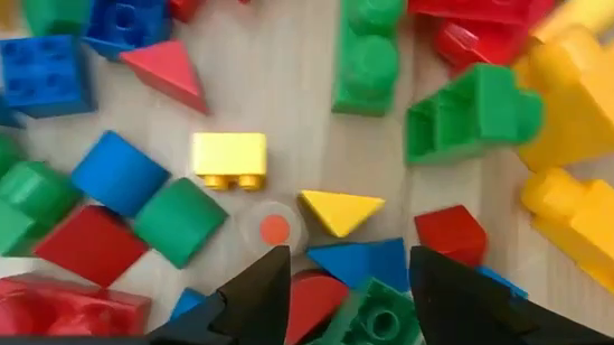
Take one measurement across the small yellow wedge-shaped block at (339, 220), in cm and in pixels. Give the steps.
Actual span ≈ 2.1 cm
Edges: (338, 237), (342, 193)
Apparent span = √((342 - 338)² + (237 - 193)²) = 44 px
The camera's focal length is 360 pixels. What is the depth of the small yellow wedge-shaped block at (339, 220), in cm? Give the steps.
Depth = focal length × actual span / apparent span = 360 × 2.1 / 44 = 17.2 cm
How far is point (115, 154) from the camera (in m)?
0.168
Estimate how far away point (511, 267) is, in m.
0.214
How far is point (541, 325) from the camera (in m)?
0.062
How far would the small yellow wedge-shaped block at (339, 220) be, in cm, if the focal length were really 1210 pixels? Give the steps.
Depth = focal length × actual span / apparent span = 1210 × 2.1 / 44 = 57.8 cm
